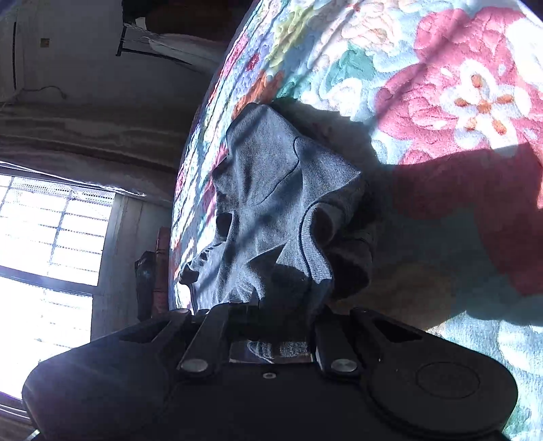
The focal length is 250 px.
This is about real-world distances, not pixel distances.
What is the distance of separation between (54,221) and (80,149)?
0.576 m

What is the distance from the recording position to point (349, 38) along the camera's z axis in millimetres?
170

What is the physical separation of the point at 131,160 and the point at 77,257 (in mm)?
715

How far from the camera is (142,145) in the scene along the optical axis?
1259mm

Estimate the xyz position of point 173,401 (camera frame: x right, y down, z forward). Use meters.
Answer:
(-0.021, 0.036, 0.044)

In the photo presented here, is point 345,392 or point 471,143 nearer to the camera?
point 345,392

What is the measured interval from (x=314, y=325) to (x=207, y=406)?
0.047m

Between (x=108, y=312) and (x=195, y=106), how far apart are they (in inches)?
49.73

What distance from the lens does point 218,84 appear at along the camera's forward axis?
67.6cm

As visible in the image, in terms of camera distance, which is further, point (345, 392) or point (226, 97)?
point (226, 97)

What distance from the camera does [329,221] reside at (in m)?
0.107

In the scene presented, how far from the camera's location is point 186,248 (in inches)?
25.71

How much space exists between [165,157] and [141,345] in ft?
4.742

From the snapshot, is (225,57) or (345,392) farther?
(225,57)

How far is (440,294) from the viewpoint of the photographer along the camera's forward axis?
103 millimetres

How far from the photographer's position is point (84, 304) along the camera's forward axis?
109.1cm

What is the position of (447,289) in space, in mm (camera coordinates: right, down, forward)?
(88, 26, 99)

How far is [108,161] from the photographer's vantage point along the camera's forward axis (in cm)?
109.8

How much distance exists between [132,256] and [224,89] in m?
1.031

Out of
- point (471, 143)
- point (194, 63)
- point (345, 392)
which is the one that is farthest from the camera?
point (194, 63)

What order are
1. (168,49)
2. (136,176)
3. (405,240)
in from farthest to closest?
(136,176) > (168,49) > (405,240)

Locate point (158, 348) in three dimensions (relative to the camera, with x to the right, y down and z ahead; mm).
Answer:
(-31, 31, 61)

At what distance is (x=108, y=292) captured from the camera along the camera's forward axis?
1078 mm
